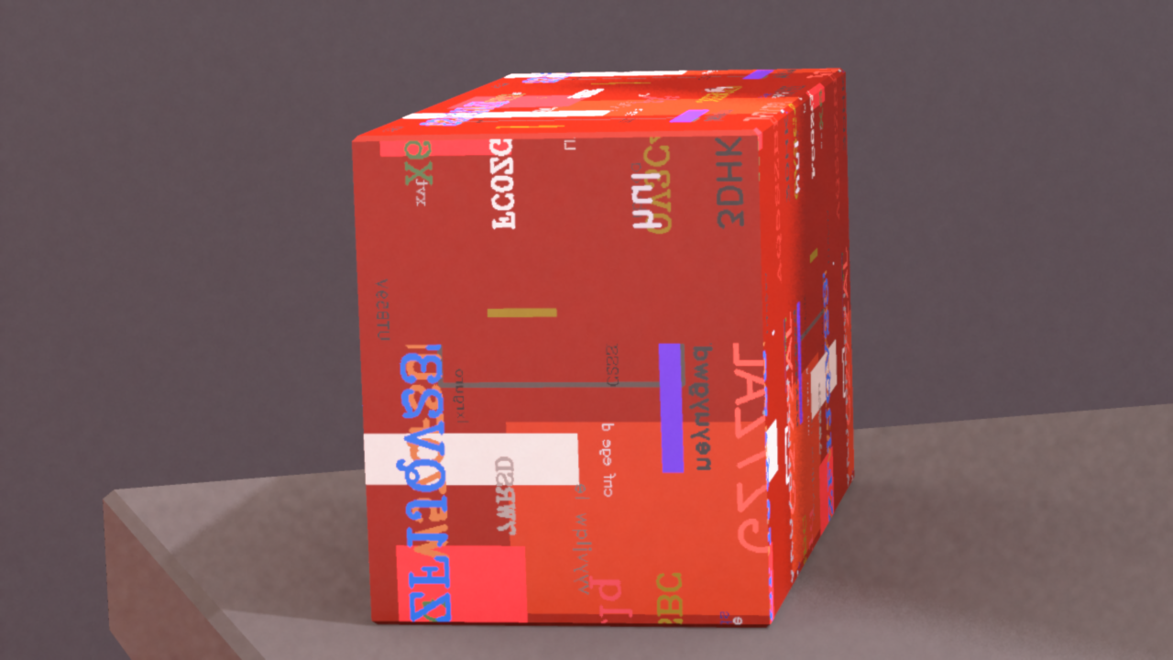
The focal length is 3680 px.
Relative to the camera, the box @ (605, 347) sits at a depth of 58 centimeters.
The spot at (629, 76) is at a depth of 68 centimeters.
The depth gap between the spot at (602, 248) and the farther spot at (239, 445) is 37 centimeters.
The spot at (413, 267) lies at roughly 58 centimeters from the camera.
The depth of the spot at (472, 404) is 58 centimeters.
